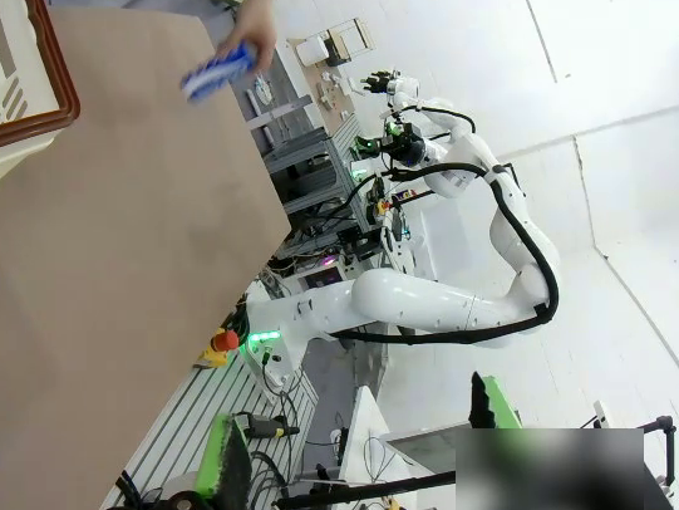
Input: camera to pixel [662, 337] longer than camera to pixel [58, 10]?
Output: yes
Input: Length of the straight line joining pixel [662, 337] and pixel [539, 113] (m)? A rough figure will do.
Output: roughly 2.4 m
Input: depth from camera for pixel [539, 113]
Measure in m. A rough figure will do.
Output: Looks like 4.0 m.
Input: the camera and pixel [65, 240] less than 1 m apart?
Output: yes
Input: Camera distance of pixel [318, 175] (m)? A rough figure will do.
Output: It's about 3.1 m away.
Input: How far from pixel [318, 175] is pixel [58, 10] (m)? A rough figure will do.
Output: 2.6 m or so.
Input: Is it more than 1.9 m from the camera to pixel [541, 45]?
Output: yes
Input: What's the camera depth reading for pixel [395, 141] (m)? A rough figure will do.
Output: 1.1 m from the camera.
